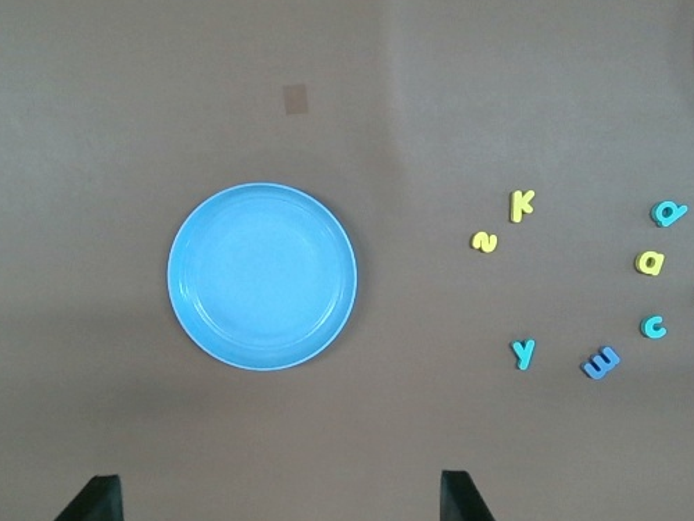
Q1. Report the point-to-point distance between the surface at (515, 246) and the surface at (103, 29).
(A) 12cm
(B) 24cm
(C) 101cm
(D) 49cm
A1. D

Q2. How far is the surface at (329, 402) from where the picture was taken?
(A) 13cm
(B) 28cm
(C) 60cm
(D) 128cm
A2. C

Q3. Is the surface at (103, 29) less than 30cm away from where the picture was taken?
(A) Yes
(B) No
A3. B

Q4. What's the camera depth reading for the surface at (487, 498)?
(A) 393cm
(B) 115cm
(C) 62cm
(D) 213cm
A4. C

Q5. What depth would a depth sensor at the camera report for the surface at (13, 63)?
(A) 35cm
(B) 15cm
(C) 23cm
(D) 55cm
A5. D

